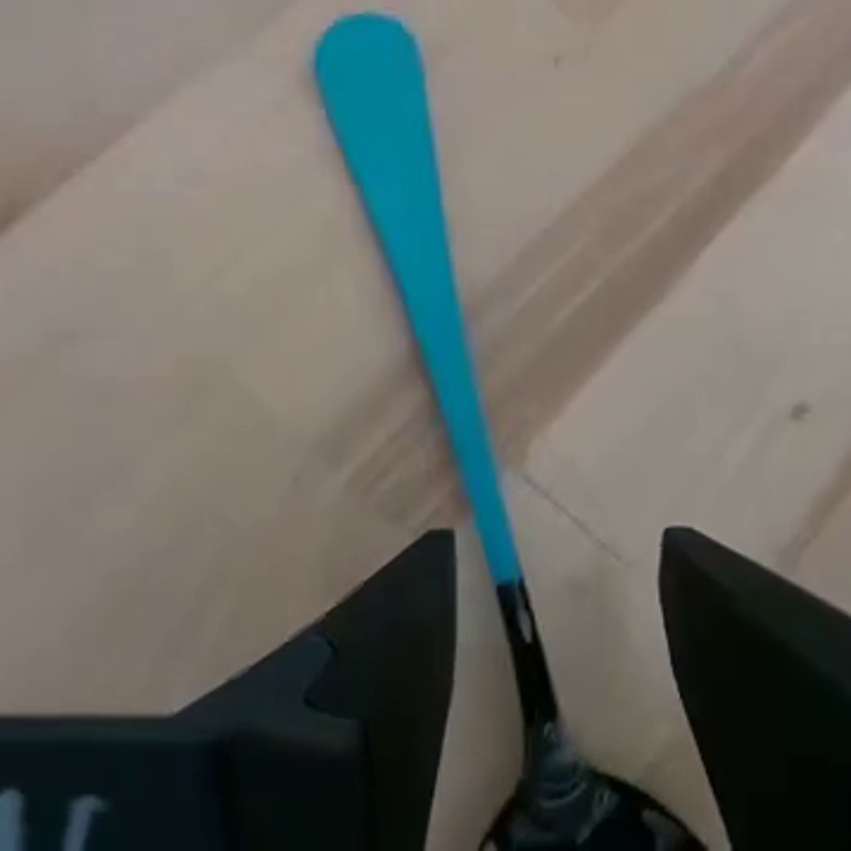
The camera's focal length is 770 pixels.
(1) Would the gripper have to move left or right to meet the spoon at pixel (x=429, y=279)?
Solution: Left
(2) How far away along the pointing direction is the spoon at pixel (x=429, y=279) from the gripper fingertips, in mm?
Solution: 45 millimetres
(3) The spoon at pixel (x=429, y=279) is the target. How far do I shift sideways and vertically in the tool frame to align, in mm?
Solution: 20 millimetres to the left, then 32 millimetres up
